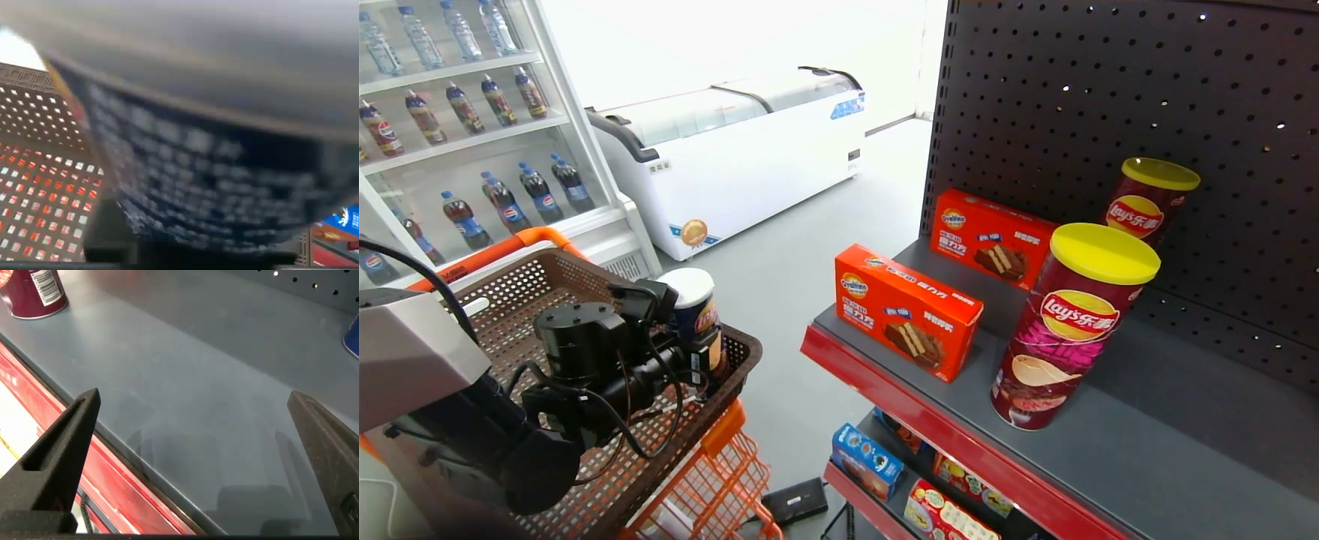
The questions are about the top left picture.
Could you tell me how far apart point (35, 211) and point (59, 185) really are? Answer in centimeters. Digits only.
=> 2.7
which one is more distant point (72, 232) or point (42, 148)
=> point (42, 148)
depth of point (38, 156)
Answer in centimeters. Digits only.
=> 21.2
